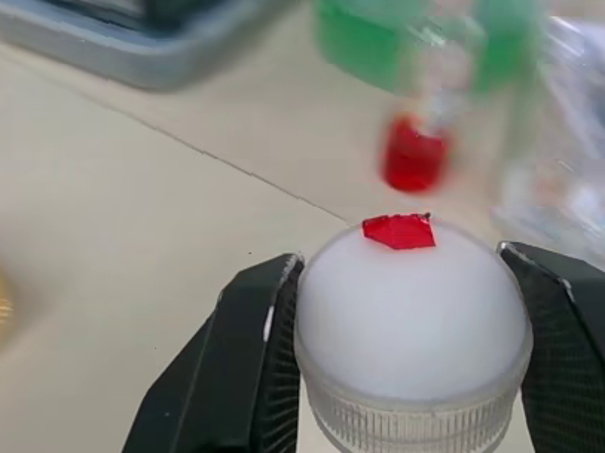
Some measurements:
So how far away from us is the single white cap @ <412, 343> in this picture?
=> 8 centimeters
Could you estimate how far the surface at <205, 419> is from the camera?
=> 6 centimeters
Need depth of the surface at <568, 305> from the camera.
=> 7 centimeters
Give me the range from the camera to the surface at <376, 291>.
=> 8 centimeters
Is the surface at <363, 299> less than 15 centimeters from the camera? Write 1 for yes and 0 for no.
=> 1
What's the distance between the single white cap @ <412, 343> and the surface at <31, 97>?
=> 36 centimeters
